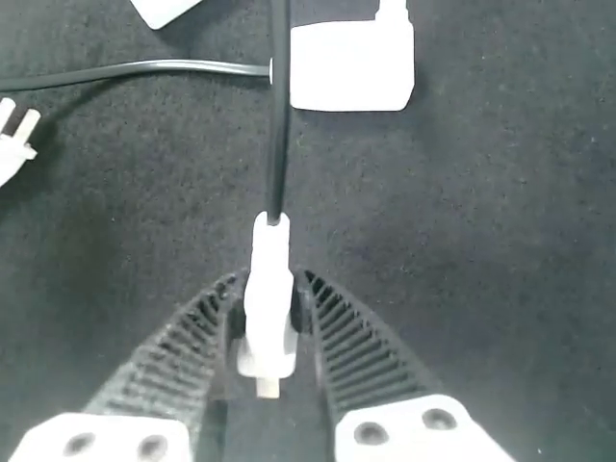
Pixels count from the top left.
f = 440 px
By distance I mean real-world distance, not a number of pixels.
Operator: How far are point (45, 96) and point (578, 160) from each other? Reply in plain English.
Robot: The vector from point (45, 96) to point (578, 160) has a length of 219mm.
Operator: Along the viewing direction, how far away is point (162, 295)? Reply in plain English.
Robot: The distance from the camera to point (162, 295) is 176mm.
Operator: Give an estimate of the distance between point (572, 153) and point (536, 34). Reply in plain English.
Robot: The distance of point (572, 153) from point (536, 34) is about 51mm.
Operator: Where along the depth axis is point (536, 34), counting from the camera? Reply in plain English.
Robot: From where the picture was taken, point (536, 34) is about 179mm away.
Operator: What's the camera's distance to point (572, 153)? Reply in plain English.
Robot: In camera coordinates, point (572, 153) has a depth of 173mm.
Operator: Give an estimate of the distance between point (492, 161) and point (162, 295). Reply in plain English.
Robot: The distance separating point (492, 161) and point (162, 295) is roughly 142mm.
